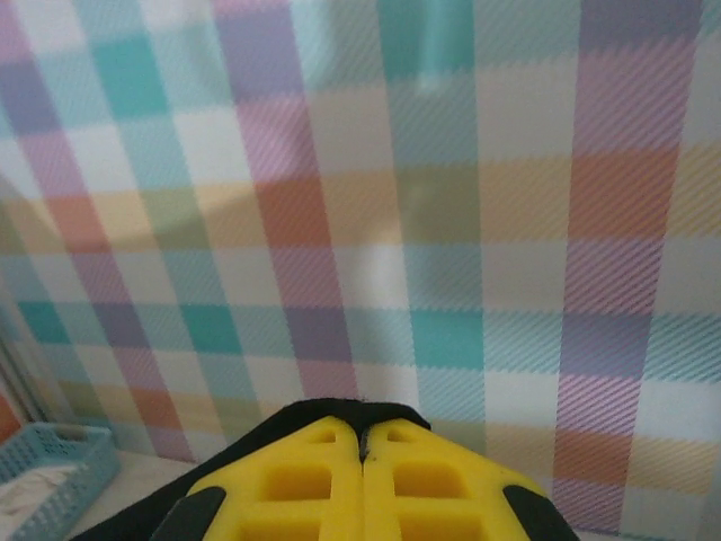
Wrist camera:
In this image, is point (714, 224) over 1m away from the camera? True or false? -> false
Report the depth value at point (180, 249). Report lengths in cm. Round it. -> 61cm or so.
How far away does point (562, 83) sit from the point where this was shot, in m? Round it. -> It's about 0.40m away.
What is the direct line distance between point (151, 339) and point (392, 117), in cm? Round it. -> 52cm
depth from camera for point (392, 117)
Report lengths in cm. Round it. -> I'd say 45cm.
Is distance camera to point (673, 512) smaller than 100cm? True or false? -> true
